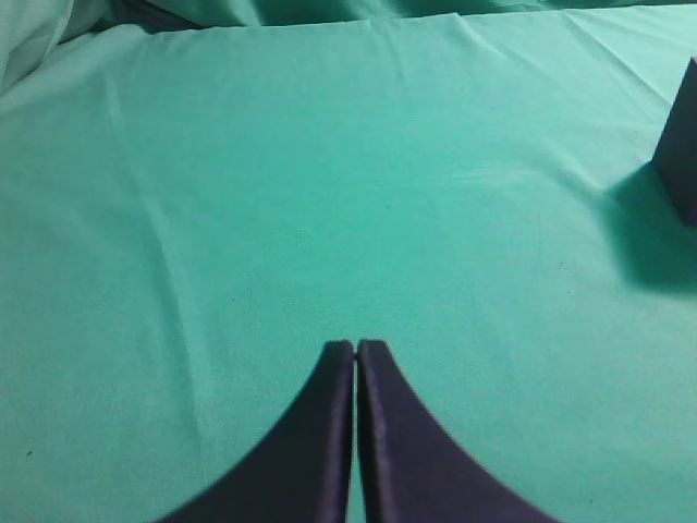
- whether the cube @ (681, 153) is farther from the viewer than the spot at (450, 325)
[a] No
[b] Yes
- b
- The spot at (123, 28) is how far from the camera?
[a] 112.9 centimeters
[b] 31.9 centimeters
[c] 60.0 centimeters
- c
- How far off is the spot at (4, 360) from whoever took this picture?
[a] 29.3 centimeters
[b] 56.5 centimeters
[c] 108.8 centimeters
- a
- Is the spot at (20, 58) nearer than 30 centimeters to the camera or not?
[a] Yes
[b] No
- b
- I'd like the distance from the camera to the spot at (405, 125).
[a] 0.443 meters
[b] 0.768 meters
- a
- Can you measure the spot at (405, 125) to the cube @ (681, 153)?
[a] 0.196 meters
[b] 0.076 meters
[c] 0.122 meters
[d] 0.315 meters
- a
